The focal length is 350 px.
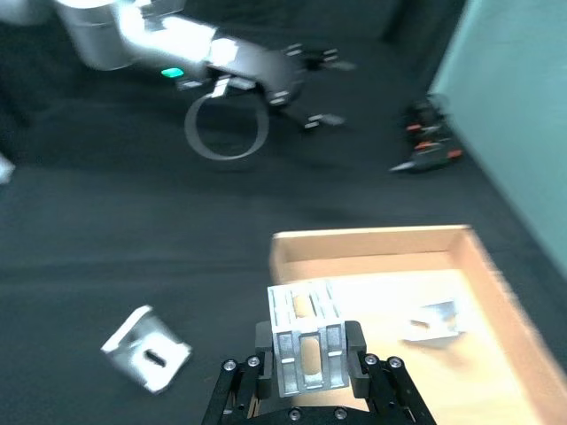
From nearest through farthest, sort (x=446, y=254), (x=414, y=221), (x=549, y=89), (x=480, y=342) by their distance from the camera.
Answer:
(x=480, y=342)
(x=446, y=254)
(x=414, y=221)
(x=549, y=89)

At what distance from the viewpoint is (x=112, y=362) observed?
0.860ft

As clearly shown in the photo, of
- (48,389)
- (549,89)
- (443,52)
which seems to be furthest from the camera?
(443,52)

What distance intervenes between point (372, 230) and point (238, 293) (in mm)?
140

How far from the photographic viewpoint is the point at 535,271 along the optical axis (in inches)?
15.19

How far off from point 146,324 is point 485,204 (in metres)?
0.424

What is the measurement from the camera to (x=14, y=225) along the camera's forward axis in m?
0.329

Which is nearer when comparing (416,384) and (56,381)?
(56,381)

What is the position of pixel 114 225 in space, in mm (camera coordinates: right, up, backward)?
(-167, -12, -345)

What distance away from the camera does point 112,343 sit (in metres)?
0.230

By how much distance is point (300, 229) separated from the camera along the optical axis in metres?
0.375

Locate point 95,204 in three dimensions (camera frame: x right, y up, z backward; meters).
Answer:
(-0.193, 0.009, -0.358)

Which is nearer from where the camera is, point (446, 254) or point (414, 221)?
point (446, 254)

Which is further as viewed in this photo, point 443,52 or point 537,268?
point 443,52

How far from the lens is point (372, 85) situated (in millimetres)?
619

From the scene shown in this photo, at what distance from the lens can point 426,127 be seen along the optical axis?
0.483m

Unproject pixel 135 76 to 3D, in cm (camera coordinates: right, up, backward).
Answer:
(-22.2, 20.7, -52.4)

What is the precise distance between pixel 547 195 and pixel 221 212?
0.685 metres

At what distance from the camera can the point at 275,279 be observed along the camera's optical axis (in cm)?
33.0

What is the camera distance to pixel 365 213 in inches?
16.03

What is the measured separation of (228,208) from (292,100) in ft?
0.436

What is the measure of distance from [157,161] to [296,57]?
0.198 m

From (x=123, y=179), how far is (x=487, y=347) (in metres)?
0.405
